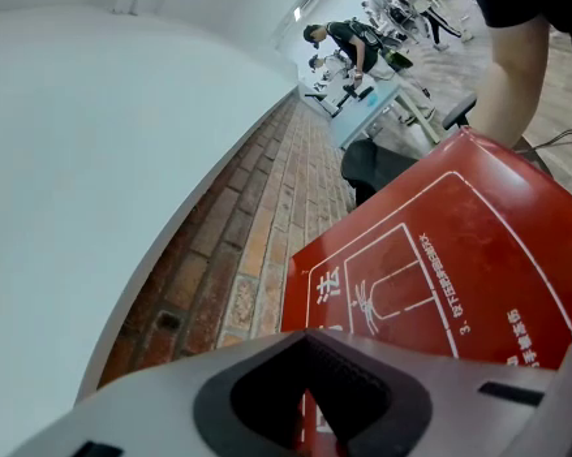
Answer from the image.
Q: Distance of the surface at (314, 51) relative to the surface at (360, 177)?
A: 328.2 centimeters
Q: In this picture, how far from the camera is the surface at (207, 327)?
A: Looks like 31.0 centimeters.
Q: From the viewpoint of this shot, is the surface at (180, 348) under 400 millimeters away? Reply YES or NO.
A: YES.
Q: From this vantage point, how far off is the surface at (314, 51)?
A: That's 261.5 centimeters.
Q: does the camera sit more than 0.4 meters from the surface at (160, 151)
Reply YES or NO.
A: NO.
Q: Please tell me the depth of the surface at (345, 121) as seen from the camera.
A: Its depth is about 205.7 centimeters.
